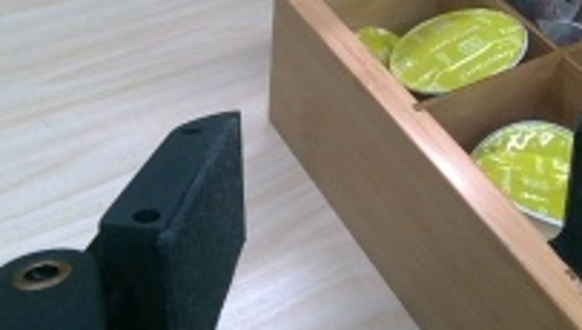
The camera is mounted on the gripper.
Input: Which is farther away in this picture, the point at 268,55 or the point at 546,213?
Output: The point at 268,55, by depth.
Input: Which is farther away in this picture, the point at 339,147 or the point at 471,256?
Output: The point at 339,147, by depth.
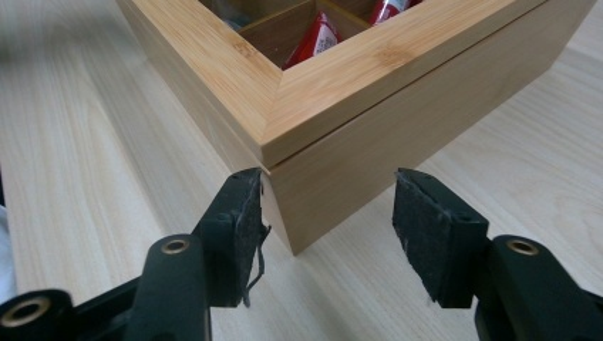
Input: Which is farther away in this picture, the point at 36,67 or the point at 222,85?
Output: The point at 36,67, by depth.
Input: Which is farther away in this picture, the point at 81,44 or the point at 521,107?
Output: The point at 81,44, by depth.
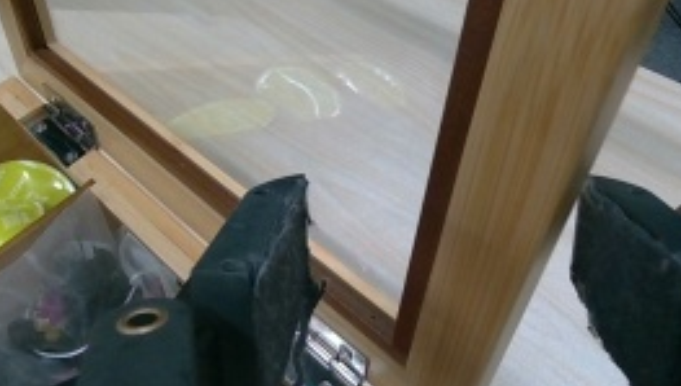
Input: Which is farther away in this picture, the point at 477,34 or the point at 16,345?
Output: The point at 16,345, by depth.
